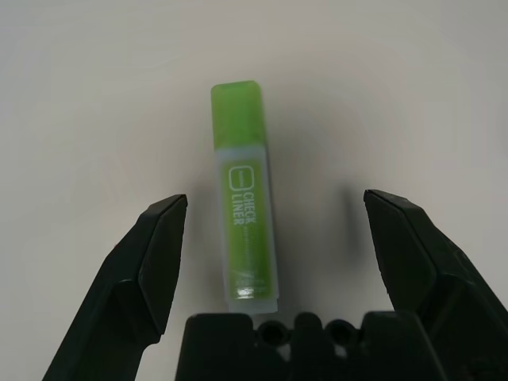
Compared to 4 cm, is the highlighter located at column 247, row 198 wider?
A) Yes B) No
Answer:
B
